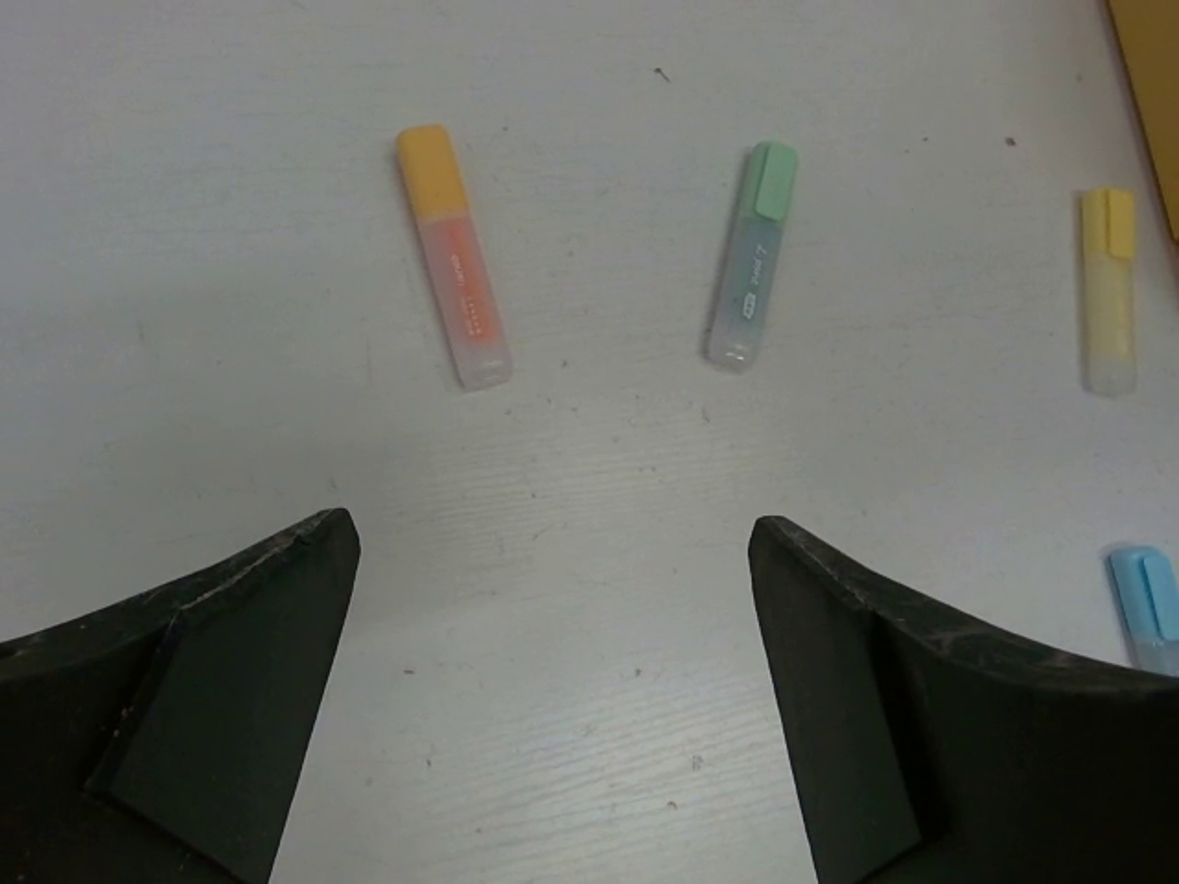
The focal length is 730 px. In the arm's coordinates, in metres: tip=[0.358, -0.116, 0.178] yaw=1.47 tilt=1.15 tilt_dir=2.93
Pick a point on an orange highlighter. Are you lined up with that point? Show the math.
Orange highlighter: pixel (454, 258)
Where the gripper would land if it went straight down: (478, 581)
Gap right in the picture ≈ -0.017 m
Gap up in the picture ≈ 0.133 m
Picture right, in the arm's axes = (cos(yaw), sin(yaw)) = (cos(1.47), sin(1.47)) = (0.101, 0.995)
Picture up, in the arm's axes = (-sin(yaw), cos(yaw)) = (-0.995, 0.101)
Move = gap right × picture right + gap up × picture up = -0.017 × (0.101, 0.995) + 0.133 × (-0.995, 0.101) = (-0.134, -0.003) m
New position = tip + move = (0.358, -0.116) + (-0.134, -0.003) = (0.224, -0.119) m
Distance to move = √((-0.134)² + (-0.003)²) = 0.134 m
Lined up (within 0.02 m)? 0.134 ≥ 0.02, so no
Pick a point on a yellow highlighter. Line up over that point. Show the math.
Yellow highlighter: pixel (1108, 295)
Where the gripper would land if it went straight down: (478, 581)
Gap right in the picture ≈ 0.326 m
Gap up in the picture ≈ 0.154 m
Picture right, in the arm's axes = (cos(yaw), sin(yaw)) = (cos(1.47), sin(1.47)) = (0.101, 0.995)
Picture up, in the arm's axes = (-sin(yaw), cos(yaw)) = (-0.995, 0.101)
Move = gap right × picture right + gap up × picture up = 0.326 × (0.101, 0.995) + 0.154 × (-0.995, 0.101) = (-0.120, 0.340) m
New position = tip + move = (0.358, -0.116) + (-0.120, 0.340) = (0.238, 0.224) m
Distance to move = √((-0.120)² + 0.340²) = 0.361 m
Lined up already (within 0.02 m)? 0.361 ≥ 0.02, so no
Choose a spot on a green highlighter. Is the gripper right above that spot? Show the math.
Green highlighter: pixel (752, 258)
Where the gripper would land if it went straight down: (478, 581)
Gap right in the picture ≈ 0.121 m
Gap up in the picture ≈ 0.150 m
Picture right, in the arm's axes = (cos(yaw), sin(yaw)) = (cos(1.47), sin(1.47)) = (0.101, 0.995)
Picture up, in the arm's axes = (-sin(yaw), cos(yaw)) = (-0.995, 0.101)
Move = gap right × picture right + gap up × picture up = 0.121 × (0.101, 0.995) + 0.150 × (-0.995, 0.101) = (-0.137, 0.136) m
New position = tip + move = (0.358, -0.116) + (-0.137, 0.136) = (0.221, 0.020) m
Distance to move = √((-0.137)² + 0.136²) = 0.193 m
Lined up (within 0.02 m)? 0.193 ≥ 0.02, so no
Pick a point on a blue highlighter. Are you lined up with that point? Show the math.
Blue highlighter: pixel (1146, 604)
Where the gripper would land if it went straight down: (478, 581)
Gap right in the picture ≈ 0.321 m
Gap up in the picture ≈ -0.008 m
Picture right, in the arm's axes = (cos(yaw), sin(yaw)) = (cos(1.47), sin(1.47)) = (0.101, 0.995)
Picture up, in the arm's axes = (-sin(yaw), cos(yaw)) = (-0.995, 0.101)
Move = gap right × picture right + gap up × picture up = 0.321 × (0.101, 0.995) + (-0.008) × (-0.995, 0.101) = (0.040, 0.319) m
New position = tip + move = (0.358, -0.116) + (0.040, 0.319) = (0.398, 0.203) m
Distance to move = √(0.040² + 0.319²) = 0.321 m
Lined up (within 0.02 m)? 0.321 ≥ 0.02, so no
